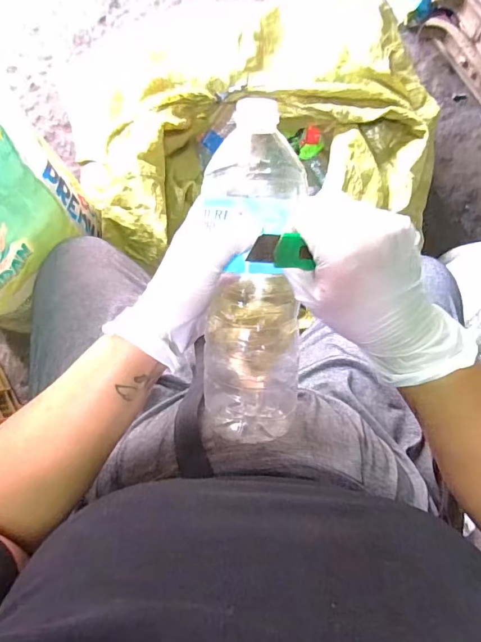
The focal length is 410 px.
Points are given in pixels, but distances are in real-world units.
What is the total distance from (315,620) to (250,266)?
203mm

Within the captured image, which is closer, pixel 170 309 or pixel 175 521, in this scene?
pixel 175 521

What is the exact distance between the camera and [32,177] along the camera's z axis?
48.8cm

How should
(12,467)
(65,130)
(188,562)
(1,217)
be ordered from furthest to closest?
(65,130), (1,217), (12,467), (188,562)

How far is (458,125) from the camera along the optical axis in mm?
1042

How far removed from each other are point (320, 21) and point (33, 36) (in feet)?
2.268

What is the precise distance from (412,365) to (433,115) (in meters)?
0.769

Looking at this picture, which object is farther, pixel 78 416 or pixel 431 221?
pixel 431 221

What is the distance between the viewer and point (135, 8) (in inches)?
41.08

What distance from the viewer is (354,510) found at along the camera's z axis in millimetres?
223

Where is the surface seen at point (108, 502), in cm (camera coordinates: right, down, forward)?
(-7.2, 9.8, 22.5)

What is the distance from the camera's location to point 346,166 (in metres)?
0.763

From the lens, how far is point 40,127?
3.191 feet

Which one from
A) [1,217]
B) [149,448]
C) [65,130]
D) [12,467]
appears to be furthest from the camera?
[65,130]

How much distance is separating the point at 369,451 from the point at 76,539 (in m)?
0.242

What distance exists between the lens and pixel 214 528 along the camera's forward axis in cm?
20.5

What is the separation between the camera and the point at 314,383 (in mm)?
461

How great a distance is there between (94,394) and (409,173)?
73.1 centimetres

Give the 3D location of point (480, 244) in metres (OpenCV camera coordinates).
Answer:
(0.521, -0.165, 0.902)

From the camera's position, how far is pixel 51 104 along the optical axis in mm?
985

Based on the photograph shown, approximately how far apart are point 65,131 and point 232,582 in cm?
106.4

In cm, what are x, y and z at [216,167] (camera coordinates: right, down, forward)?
(-1.7, -11.0, 29.8)

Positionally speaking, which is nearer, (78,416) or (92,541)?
(92,541)
